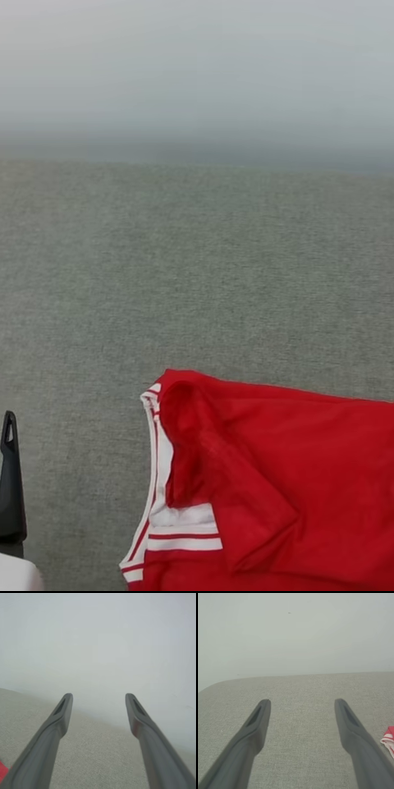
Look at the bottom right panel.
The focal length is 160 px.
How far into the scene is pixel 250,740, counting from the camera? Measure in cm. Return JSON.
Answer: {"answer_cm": 7.9}
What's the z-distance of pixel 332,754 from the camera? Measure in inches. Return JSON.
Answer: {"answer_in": 9.0}
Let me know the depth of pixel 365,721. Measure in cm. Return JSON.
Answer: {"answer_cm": 27.0}
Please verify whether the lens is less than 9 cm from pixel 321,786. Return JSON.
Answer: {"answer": false}
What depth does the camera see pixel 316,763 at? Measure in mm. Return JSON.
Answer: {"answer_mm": 221}
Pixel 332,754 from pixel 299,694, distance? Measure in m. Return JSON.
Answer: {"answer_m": 0.178}
